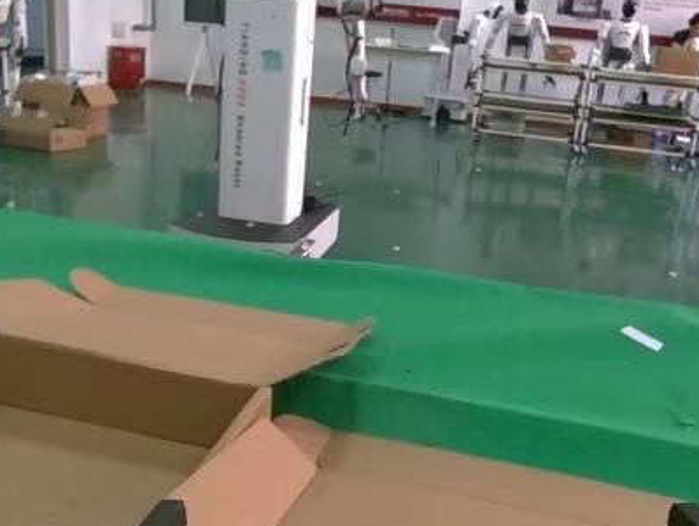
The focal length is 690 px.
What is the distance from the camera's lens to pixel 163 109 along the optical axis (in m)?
6.373

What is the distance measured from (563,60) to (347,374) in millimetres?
6078

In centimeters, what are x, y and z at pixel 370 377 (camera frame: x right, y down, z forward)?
(1.7, 9.0, 54.7)

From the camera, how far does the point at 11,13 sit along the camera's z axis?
516.3 cm

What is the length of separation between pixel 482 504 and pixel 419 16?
6523mm

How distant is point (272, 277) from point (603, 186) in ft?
14.924

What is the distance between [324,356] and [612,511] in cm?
21.7

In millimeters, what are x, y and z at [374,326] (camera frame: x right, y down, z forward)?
(24, 61, 664)

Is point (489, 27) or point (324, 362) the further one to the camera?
point (489, 27)

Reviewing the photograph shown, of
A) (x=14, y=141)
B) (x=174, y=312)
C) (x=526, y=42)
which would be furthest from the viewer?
(x=526, y=42)

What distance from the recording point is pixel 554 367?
1.970 ft

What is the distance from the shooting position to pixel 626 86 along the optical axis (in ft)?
18.991

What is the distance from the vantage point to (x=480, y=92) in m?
6.071

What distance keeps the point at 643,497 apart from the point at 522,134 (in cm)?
594.0

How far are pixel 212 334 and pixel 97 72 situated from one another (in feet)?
21.601

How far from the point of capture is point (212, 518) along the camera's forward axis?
33.7 centimetres

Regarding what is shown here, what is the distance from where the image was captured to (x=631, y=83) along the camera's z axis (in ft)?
18.650

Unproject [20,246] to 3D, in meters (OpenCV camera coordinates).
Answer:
(-0.380, -0.020, 0.804)

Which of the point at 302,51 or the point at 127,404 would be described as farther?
the point at 302,51

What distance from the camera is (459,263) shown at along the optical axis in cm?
324.5

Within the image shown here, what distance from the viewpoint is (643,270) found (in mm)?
3302

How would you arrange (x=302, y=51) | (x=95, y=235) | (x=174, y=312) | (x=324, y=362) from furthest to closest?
(x=302, y=51), (x=95, y=235), (x=174, y=312), (x=324, y=362)

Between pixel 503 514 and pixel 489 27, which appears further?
pixel 489 27
